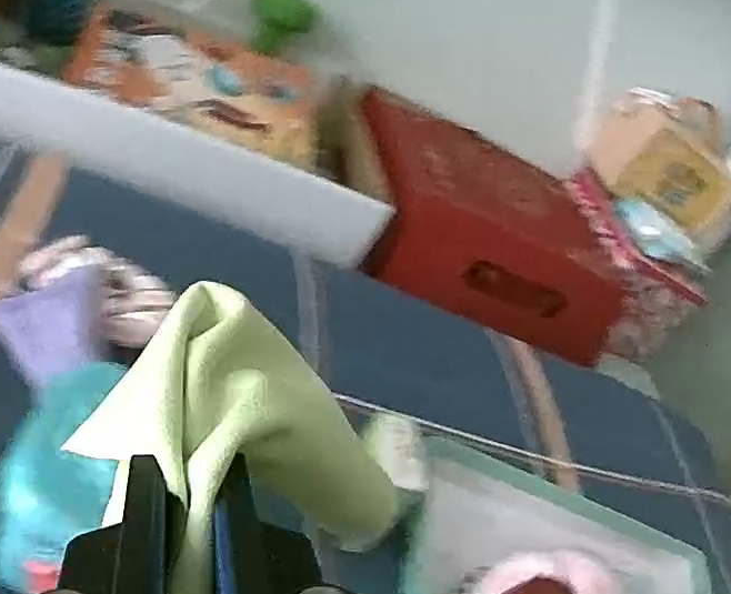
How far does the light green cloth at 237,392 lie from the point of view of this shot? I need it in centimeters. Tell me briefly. The light green cloth at 237,392 sits about 12.2 cm away.
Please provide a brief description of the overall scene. A black gripper is holding a piece of fabric above a dark blue surface marked with lines. Several containers and a long white object stand along the far side, next to a pale wall. Other soft, colorful items lie on the left, and a shallow tray with a pale green rim is at the lower right.
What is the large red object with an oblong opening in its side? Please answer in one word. Box
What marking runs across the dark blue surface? Pale and orange-brown stripes
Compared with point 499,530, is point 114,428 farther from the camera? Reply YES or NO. NO
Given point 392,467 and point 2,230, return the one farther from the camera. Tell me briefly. Point 2,230 is more distant.
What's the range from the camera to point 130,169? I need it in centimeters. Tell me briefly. Roughly 50.8 cm.
